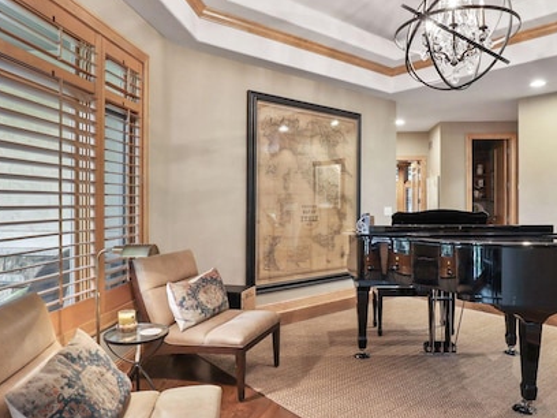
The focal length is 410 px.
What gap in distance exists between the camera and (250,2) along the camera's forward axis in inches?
143

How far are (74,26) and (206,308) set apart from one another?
6.43 ft

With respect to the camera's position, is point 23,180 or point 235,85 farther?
point 235,85

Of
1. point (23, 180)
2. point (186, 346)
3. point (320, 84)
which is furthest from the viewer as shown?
point (320, 84)

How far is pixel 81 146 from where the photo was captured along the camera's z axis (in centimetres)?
248

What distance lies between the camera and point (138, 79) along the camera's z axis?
126 inches

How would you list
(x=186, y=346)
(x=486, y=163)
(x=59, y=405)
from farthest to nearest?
(x=486, y=163) > (x=186, y=346) > (x=59, y=405)

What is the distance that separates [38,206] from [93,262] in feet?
2.09

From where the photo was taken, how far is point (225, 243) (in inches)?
162

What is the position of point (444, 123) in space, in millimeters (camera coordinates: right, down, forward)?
(3006, -1542, 7121)

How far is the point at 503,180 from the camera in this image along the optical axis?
7.48m

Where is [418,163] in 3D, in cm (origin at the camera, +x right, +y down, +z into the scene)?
(297, -97, 839)

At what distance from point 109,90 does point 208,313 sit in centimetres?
167

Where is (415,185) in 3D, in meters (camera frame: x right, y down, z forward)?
(2.98, -0.52, 8.61)

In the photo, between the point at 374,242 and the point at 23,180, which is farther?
the point at 374,242

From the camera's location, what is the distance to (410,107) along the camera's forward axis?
599 centimetres

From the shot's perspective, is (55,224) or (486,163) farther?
(486,163)

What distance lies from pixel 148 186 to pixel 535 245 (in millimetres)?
2763

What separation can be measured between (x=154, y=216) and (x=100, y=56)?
132 cm

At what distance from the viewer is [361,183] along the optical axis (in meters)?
5.26

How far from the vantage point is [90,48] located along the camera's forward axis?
2.62 metres

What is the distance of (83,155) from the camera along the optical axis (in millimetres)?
2531

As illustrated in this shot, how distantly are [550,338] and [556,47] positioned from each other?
274cm
